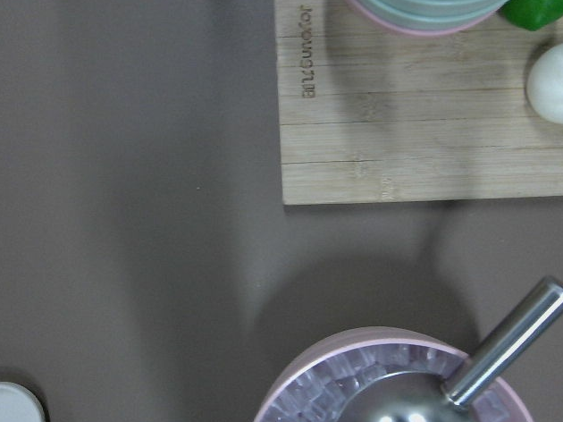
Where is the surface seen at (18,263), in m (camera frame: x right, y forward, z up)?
(-0.227, 0.357, -0.045)

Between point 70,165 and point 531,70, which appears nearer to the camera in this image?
point 531,70

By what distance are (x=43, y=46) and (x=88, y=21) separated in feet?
0.143

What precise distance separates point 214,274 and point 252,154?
0.351 feet

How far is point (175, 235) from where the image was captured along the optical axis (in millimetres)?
352

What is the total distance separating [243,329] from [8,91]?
0.281 m

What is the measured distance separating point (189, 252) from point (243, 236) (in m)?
0.048

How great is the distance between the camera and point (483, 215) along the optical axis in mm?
345

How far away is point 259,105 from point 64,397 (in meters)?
0.308

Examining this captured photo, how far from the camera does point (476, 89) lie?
323 mm

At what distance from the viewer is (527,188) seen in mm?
330

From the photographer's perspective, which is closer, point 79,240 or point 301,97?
point 301,97

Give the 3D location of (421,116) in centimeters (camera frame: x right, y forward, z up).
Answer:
(11.0, 32.6, 7.5)

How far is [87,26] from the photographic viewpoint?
0.338 m

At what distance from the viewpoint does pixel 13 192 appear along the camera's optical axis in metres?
0.352

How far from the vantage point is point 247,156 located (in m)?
0.344

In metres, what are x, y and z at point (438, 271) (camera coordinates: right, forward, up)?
(0.133, 0.350, -0.051)

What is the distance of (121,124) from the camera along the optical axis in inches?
13.56

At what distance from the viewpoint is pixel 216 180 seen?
0.347 meters

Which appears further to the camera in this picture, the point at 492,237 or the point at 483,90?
the point at 492,237

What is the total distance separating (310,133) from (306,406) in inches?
7.94
